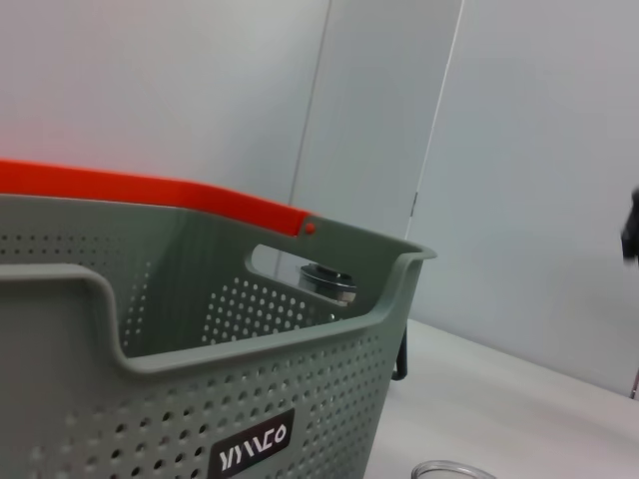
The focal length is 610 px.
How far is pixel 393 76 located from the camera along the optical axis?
2.794 feet

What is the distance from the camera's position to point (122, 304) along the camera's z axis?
51.6 centimetres

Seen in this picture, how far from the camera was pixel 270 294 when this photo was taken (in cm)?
51.7

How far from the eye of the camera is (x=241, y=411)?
274mm

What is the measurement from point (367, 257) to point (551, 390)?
45.5cm

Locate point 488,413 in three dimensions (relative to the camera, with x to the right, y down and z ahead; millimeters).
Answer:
(190, 185, 664)

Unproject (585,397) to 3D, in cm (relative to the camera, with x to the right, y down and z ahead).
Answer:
(35.0, 19.8, 78.9)

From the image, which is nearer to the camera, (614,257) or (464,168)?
(614,257)

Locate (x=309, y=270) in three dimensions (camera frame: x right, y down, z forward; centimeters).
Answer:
(-0.5, 3.0, 66.7)

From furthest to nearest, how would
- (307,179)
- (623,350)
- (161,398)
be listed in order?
(623,350) → (307,179) → (161,398)

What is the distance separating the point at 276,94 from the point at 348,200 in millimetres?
231

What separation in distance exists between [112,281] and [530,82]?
701mm

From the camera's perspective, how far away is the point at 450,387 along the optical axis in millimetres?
721

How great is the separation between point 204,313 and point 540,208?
1.893 feet

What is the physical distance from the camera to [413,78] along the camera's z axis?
35.66 inches

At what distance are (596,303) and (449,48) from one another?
1.485ft

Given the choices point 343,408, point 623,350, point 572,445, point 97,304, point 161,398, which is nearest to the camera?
point 97,304

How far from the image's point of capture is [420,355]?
2.676 feet

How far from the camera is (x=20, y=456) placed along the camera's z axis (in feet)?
0.643

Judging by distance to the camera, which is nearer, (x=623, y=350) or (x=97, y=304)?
(x=97, y=304)

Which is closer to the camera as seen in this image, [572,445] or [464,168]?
[572,445]

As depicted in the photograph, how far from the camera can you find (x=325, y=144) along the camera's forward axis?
756mm

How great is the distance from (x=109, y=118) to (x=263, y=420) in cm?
30.7
